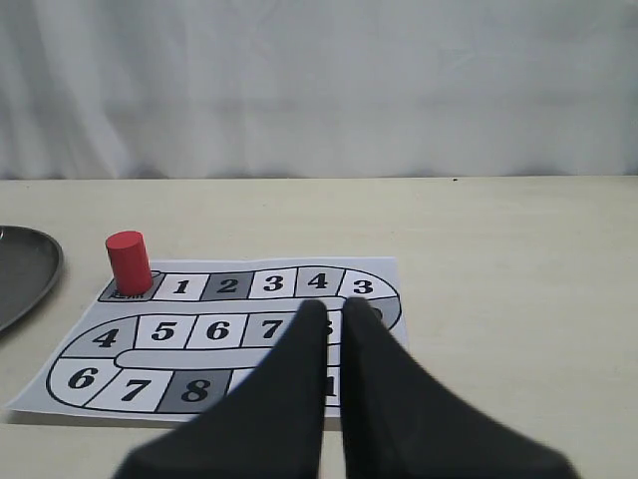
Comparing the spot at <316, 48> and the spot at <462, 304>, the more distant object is the spot at <316, 48>.
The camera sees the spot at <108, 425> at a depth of 34.8cm.
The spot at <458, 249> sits 54.1cm from the camera.
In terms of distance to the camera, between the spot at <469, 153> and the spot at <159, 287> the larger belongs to the spot at <469, 153>.
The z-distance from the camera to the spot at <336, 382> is 37.5cm.
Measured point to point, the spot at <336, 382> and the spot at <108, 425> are 16.5cm apart.
